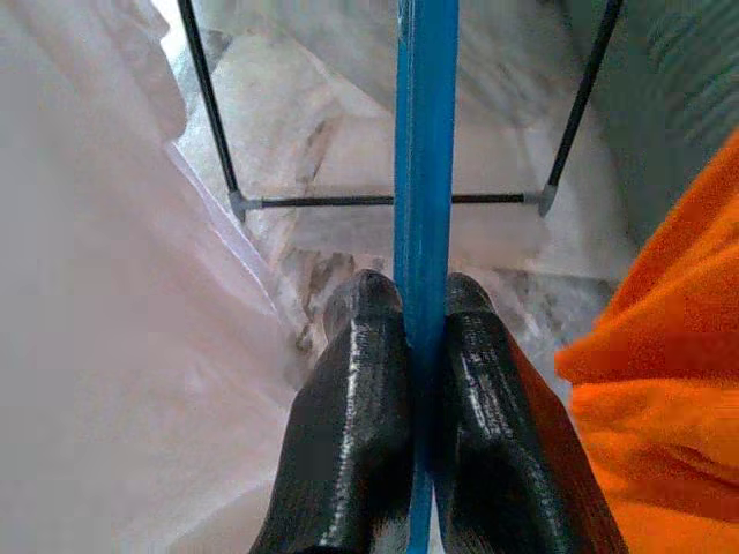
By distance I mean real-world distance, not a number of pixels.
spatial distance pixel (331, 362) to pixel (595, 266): 86.0 cm
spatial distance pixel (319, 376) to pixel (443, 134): 4.0 cm
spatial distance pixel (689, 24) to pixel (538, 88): 38.9 cm
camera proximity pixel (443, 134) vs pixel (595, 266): pixel (443, 134)
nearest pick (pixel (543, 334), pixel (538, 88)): pixel (543, 334)
